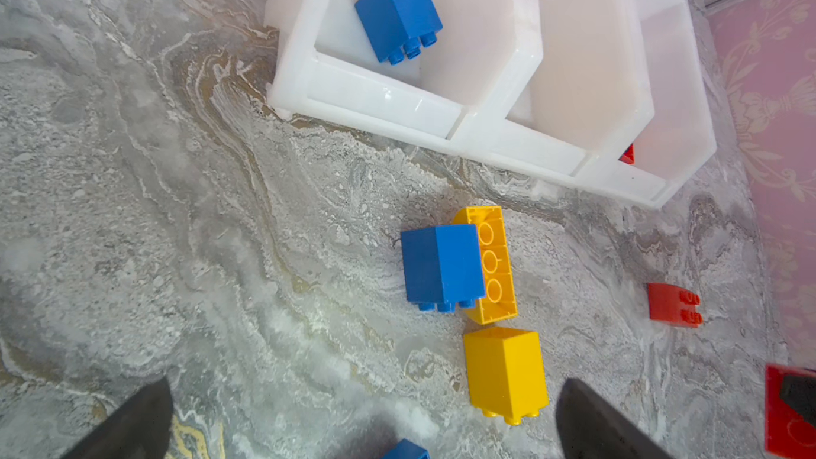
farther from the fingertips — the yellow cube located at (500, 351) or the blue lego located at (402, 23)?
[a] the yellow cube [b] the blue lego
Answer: [b] the blue lego
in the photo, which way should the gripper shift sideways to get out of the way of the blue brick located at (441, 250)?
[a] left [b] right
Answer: [a] left
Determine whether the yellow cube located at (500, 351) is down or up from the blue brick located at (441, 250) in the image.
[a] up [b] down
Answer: [b] down
